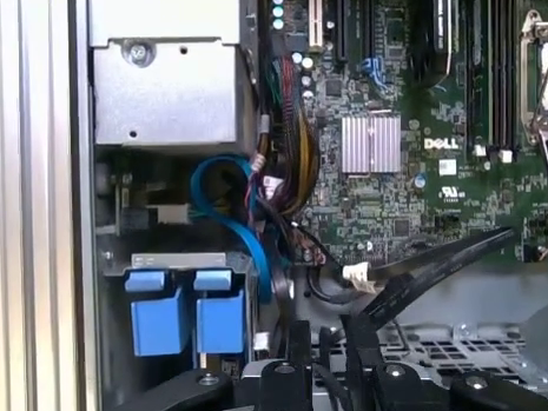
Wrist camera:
Operator: How far away does the grey metal cage at (469, 351) sit from the point where this was shot (metres)? Answer in a sentence.
Robot: Looking through the camera, the grey metal cage at (469, 351) is about 0.337 m away.
Operator: I need the actual distance from the bumpy green board at (410, 216) to the grey metal cage at (469, 351), not the on-screen one. (Unit: metres) Answer in a sentence.
Robot: From the bumpy green board at (410, 216) to the grey metal cage at (469, 351) it is 0.108 m.
Operator: How far does the surface at (131, 2) lie from the point of view of this shot (metres)? Answer in a sentence.
Robot: The surface at (131, 2) appears at a camera distance of 0.202 m.
Operator: So how far away from us is the bumpy green board at (410, 216) in this picture (metres)? Answer in a sentence.
Robot: Judging by eye, the bumpy green board at (410, 216) is 0.351 m from the camera.
